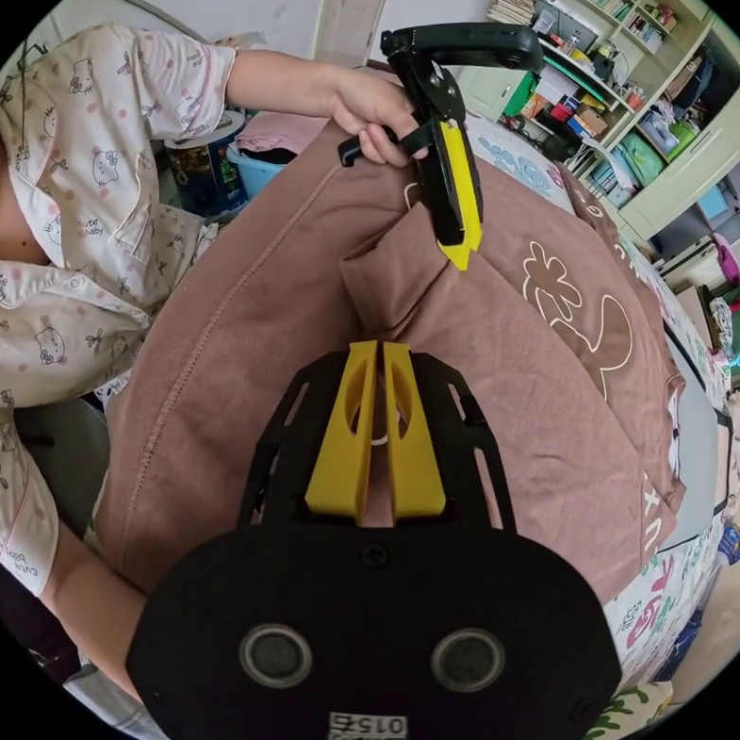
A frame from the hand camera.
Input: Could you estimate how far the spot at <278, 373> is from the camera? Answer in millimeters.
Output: 274 millimeters
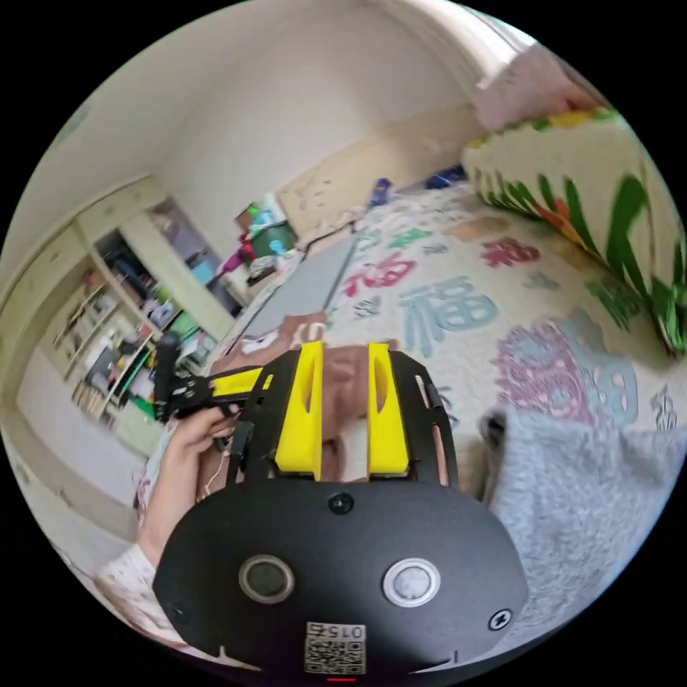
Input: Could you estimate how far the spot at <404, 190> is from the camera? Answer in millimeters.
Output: 2020 millimeters
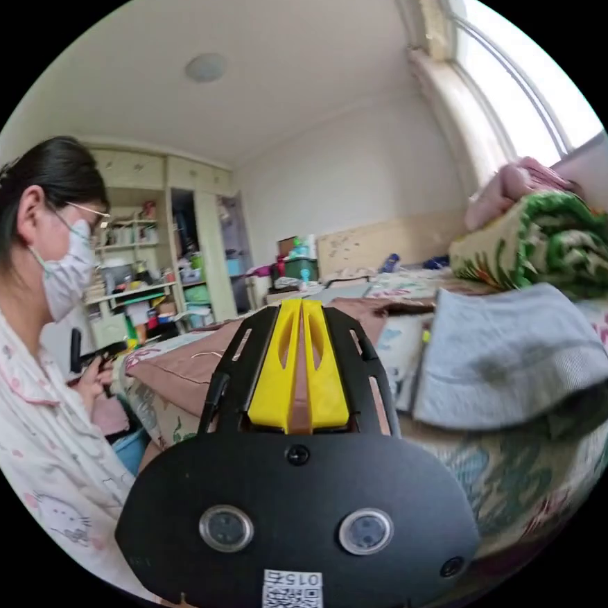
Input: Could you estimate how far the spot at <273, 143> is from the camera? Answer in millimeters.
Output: 3960 millimeters
